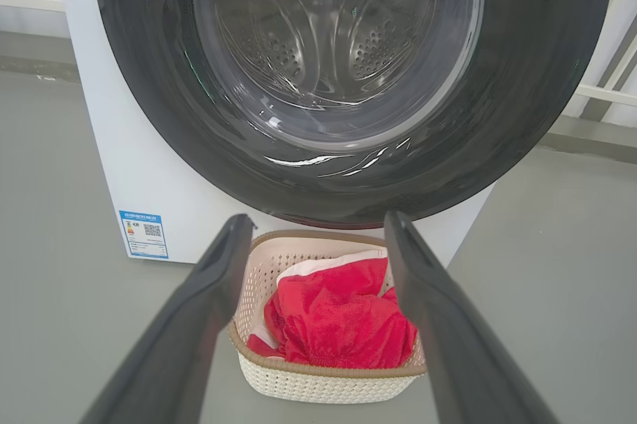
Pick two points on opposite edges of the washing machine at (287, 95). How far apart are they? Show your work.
True size ~ 60.0 cm
Edge pixels: (85, 95), (570, 95)
Size in the image = 570 - 85 = 485 px
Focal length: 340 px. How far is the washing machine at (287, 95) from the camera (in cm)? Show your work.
Distance = focal length * true size / size in the image = 340 * 60.0 / 485 = 42.1 cm
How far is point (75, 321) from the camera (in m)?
0.504
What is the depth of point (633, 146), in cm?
138.0
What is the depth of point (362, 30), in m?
0.440
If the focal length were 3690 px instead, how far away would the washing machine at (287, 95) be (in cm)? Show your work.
Distance = focal length * true size / size in the image = 3690 * 60.0 / 485 = 456.5 cm
